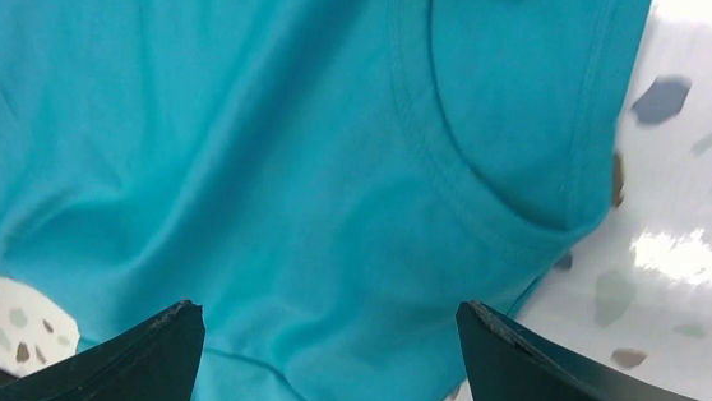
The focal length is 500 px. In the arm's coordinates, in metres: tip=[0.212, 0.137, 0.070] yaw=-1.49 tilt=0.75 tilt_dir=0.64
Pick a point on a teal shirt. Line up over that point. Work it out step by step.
Teal shirt: at (327, 139)
Spot straight below the gripper: (393, 262)
Gap right in the picture: about -0.028 m
Gap up in the picture: about 0.046 m
Picture right, in the arm's axes = (cos(yaw), sin(yaw)) = (cos(-1.49), sin(-1.49)) = (0.081, -0.997)
Picture up, in the arm's axes = (-sin(yaw), cos(yaw)) = (0.997, 0.081)
Move = gap right * picture right + gap up * picture up = -0.028 * (0.081, -0.997) + 0.046 * (0.997, 0.081) = (0.044, 0.032) m
New position = tip + move = (0.212, 0.137) + (0.044, 0.032) = (0.256, 0.169) m
Length of the move = sqrt(0.044^2 + 0.032^2) = 0.054 m
Lined up already (within 0.02 m)? 0.054 >= 0.02, so no
